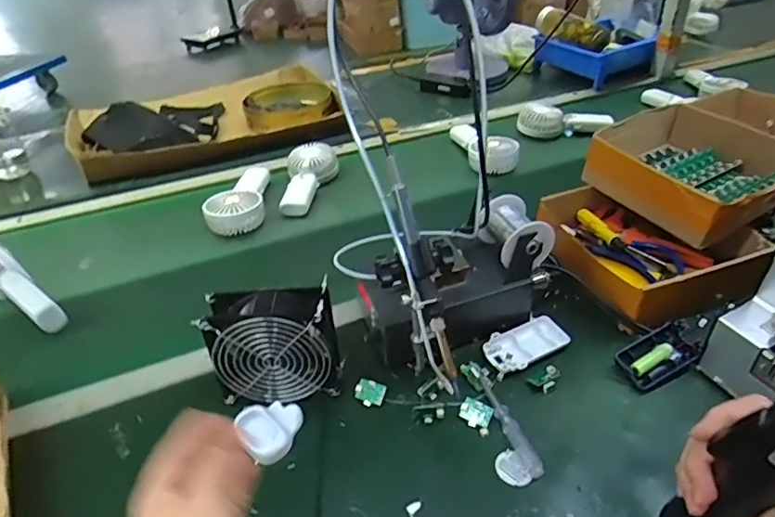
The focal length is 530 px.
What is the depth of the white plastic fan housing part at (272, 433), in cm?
52.5
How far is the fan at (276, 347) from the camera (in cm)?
53.7
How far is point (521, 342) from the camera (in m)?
0.59
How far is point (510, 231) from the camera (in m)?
0.57
